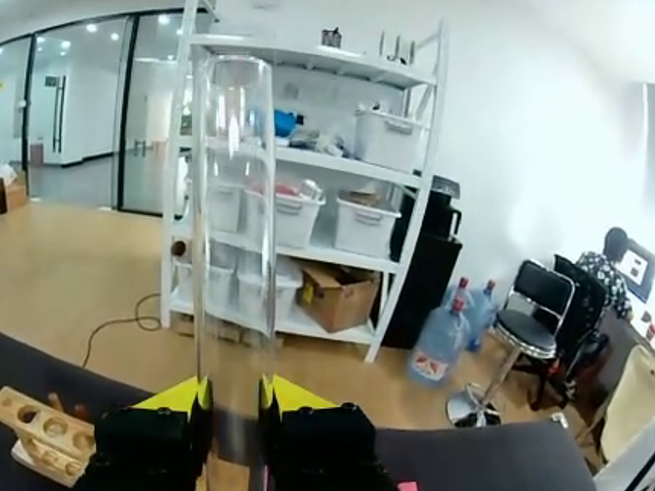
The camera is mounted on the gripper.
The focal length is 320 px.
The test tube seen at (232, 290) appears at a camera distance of 8.8 cm.
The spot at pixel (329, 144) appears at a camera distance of 140.0 cm.
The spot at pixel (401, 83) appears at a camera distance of 148.7 cm.
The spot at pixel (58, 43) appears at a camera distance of 237.7 cm.
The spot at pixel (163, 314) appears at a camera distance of 151.9 cm.
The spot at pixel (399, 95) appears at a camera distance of 170.0 cm.
